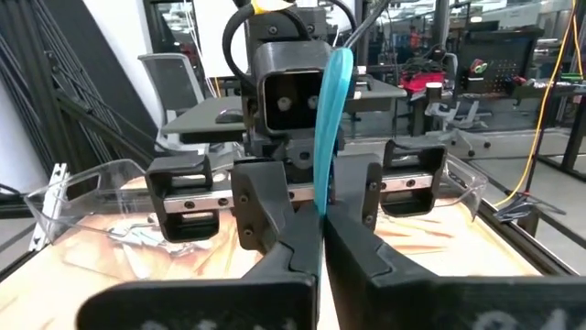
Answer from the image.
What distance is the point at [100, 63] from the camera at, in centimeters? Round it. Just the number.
258

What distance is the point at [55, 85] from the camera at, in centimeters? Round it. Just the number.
49

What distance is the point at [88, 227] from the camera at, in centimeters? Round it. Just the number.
50

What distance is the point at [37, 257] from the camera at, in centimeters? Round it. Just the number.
45

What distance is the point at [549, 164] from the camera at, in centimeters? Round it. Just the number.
278

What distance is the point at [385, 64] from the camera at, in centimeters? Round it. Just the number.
305

